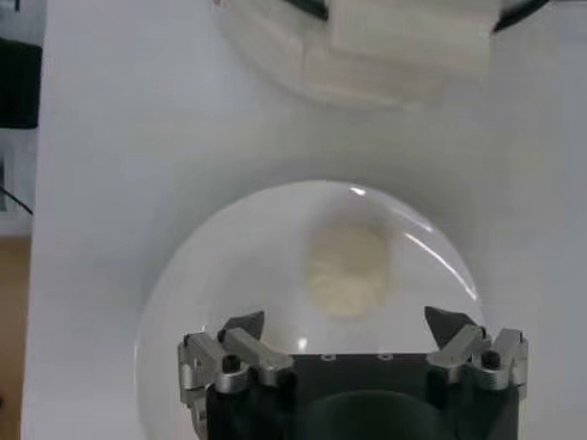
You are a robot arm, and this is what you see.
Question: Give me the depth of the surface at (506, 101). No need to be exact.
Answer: approx. 0.39 m

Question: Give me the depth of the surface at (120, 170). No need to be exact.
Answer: approx. 0.37 m

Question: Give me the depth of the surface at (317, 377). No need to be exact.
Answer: approx. 0.15 m

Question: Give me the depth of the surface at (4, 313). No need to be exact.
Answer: approx. 1.01 m

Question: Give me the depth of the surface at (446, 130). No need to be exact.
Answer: approx. 0.38 m

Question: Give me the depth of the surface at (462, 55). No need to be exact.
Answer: approx. 0.18 m

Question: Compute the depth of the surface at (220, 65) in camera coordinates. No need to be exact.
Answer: approx. 0.38 m

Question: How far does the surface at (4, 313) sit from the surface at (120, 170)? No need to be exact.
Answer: approx. 0.89 m

